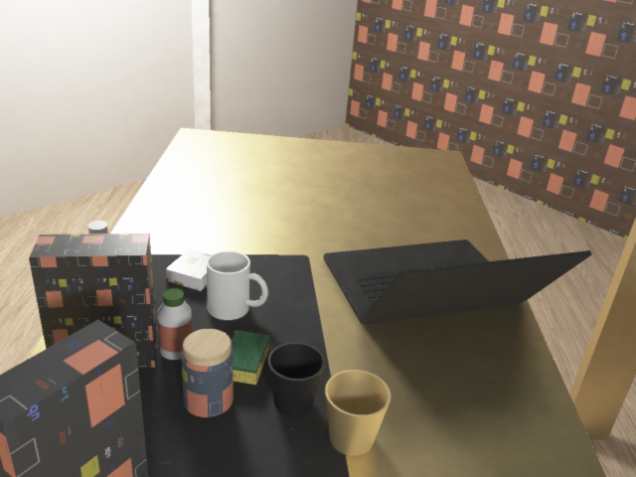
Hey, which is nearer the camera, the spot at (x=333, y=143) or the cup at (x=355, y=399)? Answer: cup at (x=355, y=399)
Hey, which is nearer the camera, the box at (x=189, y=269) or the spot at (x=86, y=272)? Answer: spot at (x=86, y=272)
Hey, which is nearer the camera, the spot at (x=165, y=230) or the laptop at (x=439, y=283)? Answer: laptop at (x=439, y=283)
